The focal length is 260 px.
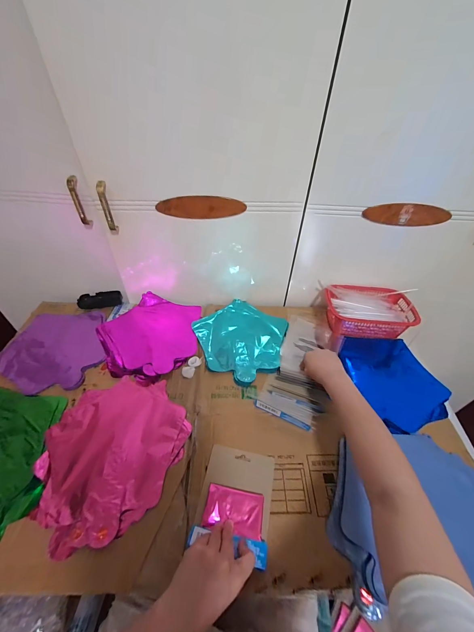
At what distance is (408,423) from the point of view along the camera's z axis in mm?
530

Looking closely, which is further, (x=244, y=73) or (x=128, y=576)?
(x=244, y=73)

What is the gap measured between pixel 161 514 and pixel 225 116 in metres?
0.799

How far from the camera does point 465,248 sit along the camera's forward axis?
2.172 ft

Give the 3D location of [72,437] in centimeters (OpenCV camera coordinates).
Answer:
(-30.1, 22.2, 47.8)

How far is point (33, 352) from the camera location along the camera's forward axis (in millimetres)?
609

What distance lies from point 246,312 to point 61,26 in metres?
0.629

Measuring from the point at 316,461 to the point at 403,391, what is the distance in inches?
10.61

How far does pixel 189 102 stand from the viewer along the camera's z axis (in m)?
0.561

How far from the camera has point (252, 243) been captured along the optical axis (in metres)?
0.682

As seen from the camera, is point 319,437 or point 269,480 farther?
point 319,437

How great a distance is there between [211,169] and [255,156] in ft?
0.392

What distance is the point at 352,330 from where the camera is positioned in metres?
0.665

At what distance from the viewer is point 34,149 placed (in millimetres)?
868

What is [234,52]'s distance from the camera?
554 mm

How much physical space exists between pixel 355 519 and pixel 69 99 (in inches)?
33.02

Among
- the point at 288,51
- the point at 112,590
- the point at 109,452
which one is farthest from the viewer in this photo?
the point at 288,51

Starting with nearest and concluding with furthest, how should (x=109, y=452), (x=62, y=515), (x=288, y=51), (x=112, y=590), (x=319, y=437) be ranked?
1. (x=112, y=590)
2. (x=62, y=515)
3. (x=109, y=452)
4. (x=319, y=437)
5. (x=288, y=51)

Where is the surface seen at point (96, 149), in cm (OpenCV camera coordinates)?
(-27.1, -32.1, 50.2)

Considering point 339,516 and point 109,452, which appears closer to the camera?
point 339,516

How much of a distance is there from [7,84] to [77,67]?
1.871 feet

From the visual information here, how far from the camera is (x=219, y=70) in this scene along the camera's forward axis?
22.05 inches

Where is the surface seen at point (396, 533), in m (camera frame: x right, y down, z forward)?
(0.174, 0.237, 0.284)
